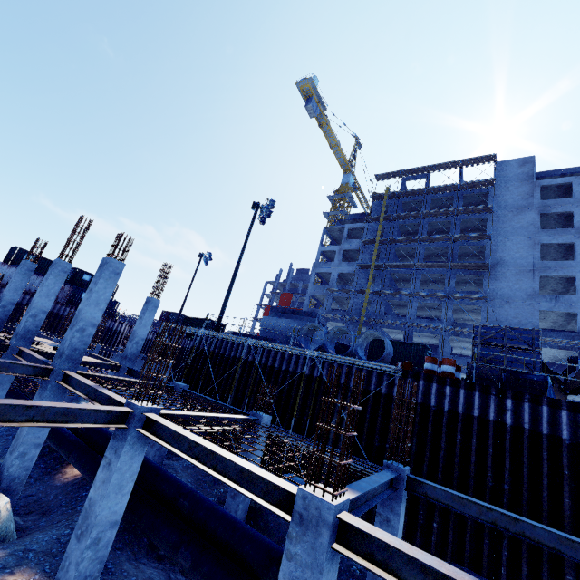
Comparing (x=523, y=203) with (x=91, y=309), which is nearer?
(x=91, y=309)

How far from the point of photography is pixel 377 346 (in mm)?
32656

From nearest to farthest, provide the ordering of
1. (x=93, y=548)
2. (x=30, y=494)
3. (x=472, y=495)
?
(x=93, y=548), (x=472, y=495), (x=30, y=494)

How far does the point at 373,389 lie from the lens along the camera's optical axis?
43.6 ft

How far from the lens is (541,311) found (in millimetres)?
31859

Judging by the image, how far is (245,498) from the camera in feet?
33.0

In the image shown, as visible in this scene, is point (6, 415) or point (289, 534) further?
point (6, 415)

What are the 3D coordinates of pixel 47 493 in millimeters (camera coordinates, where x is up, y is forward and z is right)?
(-7695, 10969, -9169)

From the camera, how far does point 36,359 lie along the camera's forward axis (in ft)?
36.9

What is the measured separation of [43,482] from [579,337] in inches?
1638

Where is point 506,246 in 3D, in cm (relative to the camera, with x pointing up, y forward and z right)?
(524, 3456, 2576)

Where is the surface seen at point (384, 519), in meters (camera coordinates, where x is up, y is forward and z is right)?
(-6.08, 7.68, 2.51)

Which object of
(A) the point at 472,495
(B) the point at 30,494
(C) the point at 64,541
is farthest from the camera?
(B) the point at 30,494

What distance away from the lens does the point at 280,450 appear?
47.2 ft

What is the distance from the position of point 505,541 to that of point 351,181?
69.7m

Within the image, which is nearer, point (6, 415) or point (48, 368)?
point (6, 415)

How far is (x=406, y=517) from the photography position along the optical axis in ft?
35.9

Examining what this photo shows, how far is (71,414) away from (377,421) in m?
11.2

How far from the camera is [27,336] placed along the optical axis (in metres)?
12.8

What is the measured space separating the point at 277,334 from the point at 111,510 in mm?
15387

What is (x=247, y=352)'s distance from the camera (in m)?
17.9

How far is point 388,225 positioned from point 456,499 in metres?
41.0

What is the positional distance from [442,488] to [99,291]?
12.3m
